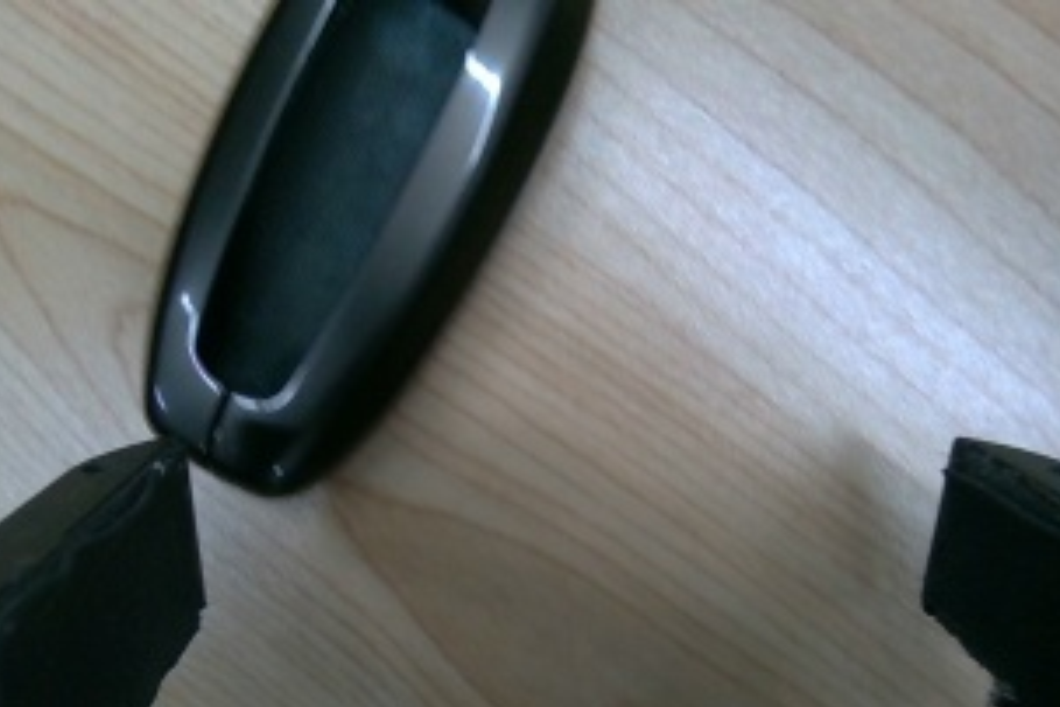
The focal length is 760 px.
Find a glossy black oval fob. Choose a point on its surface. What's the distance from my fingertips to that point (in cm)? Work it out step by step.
Where the fingertips would meet: at (552, 463), depth ≈ 11.2 cm
Glossy black oval fob: at (393, 106), depth ≈ 9.6 cm
Forward = object depth − fingertip depth = 9.6 − 11.2 = -1.6 cm
Right of the fingertips ≈ -2.1 cm
Down from the fingertips ≈ -4.6 cm
Distance = √(forward² + right² + down²) = √((-1.6)² + (-2.1)² + (-4.6)²) = 5.3 cm
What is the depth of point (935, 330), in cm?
10.5
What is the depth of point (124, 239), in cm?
11.6
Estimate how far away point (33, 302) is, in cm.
11.8
